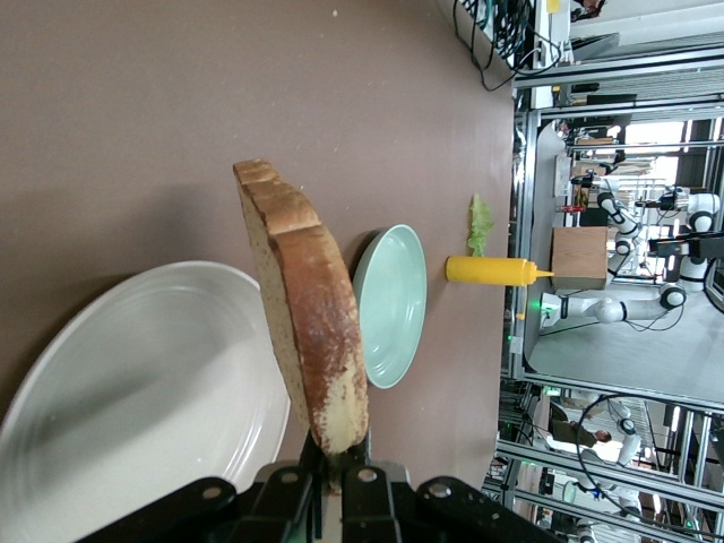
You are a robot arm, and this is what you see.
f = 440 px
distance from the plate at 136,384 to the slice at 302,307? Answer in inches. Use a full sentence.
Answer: distance from the plate at 136,384 to the slice at 302,307 is roughly 7.7 inches
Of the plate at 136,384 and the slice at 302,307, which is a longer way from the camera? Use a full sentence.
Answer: Of the plate at 136,384 and the slice at 302,307, the one farther from the camera is the plate.
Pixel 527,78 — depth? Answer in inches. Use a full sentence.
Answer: Relative to the camera, pixel 527,78 sits at a depth of 49.8 inches.
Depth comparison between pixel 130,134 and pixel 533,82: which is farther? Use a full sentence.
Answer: Comparing pixel 130,134 with pixel 533,82, the object at greater depth is pixel 533,82.
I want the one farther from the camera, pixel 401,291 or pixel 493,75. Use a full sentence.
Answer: Between pixel 401,291 and pixel 493,75, the more distant from the lens is pixel 493,75.
